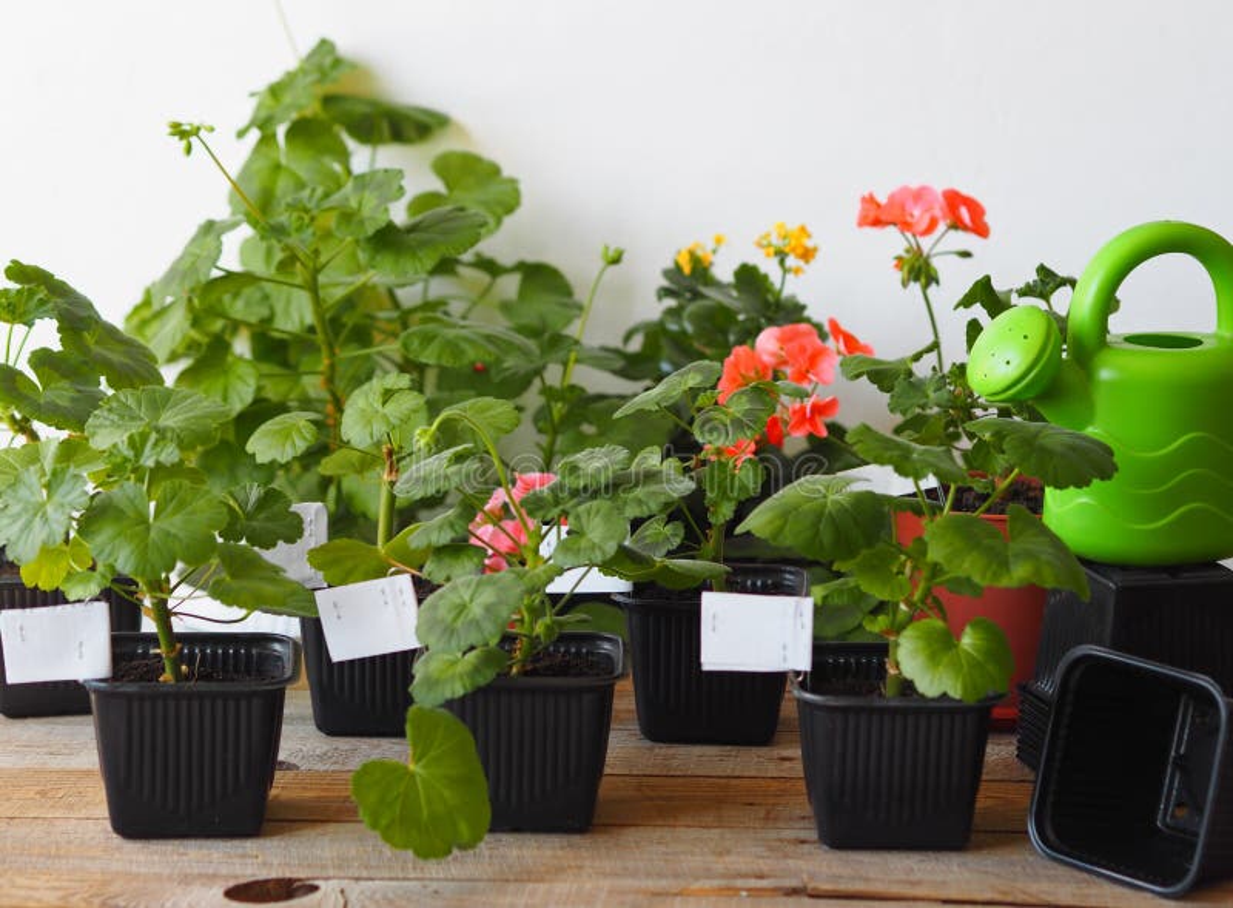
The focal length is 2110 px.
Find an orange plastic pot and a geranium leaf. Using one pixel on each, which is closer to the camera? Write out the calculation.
Orange plastic pot: at (997, 611), depth ≈ 108.2 cm
Geranium leaf: at (1005, 554), depth ≈ 87.6 cm
Comparison: 87.6 < 108.2
Answer: geranium leaf
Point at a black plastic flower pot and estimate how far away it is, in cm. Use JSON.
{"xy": [193, 736], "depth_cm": 93.7}
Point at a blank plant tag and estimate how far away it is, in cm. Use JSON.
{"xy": [757, 632], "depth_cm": 96.7}
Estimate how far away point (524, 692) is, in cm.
94.3
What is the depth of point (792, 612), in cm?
96.3
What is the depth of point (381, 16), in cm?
130.9
